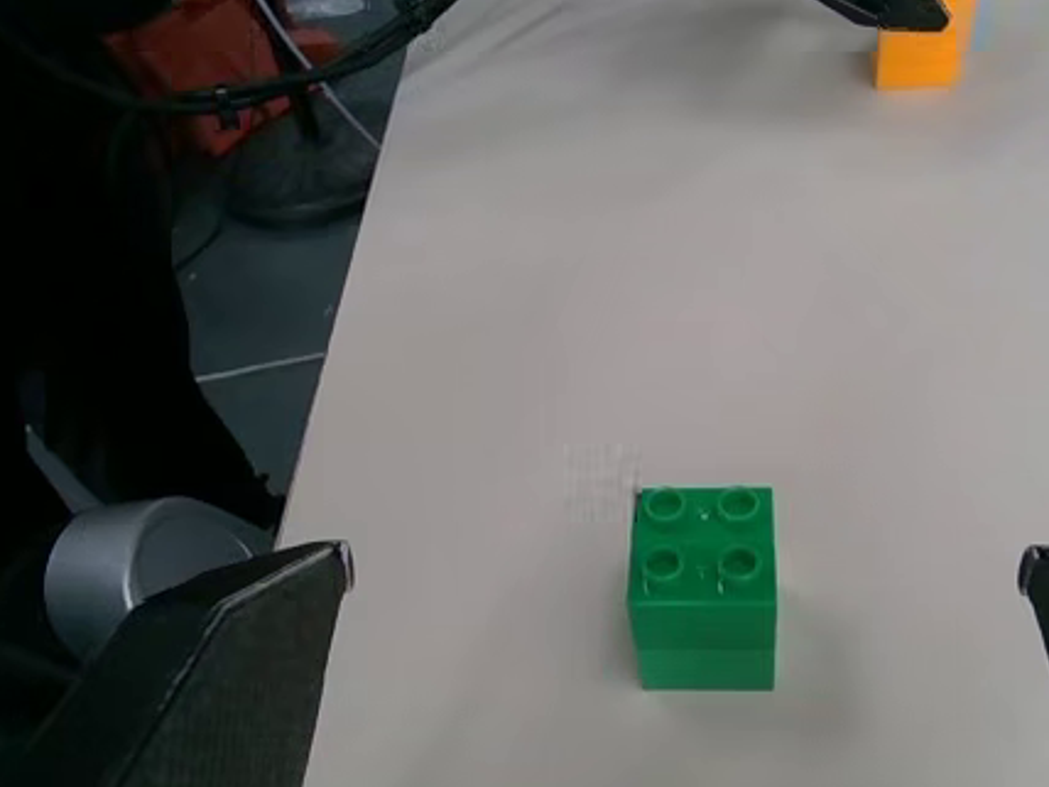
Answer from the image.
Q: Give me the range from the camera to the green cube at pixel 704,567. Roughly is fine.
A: Approximately 197 mm.
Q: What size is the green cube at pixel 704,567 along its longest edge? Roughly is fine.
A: It's about 45 mm long.
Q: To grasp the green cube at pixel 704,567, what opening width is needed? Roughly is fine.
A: Something like 29 mm.
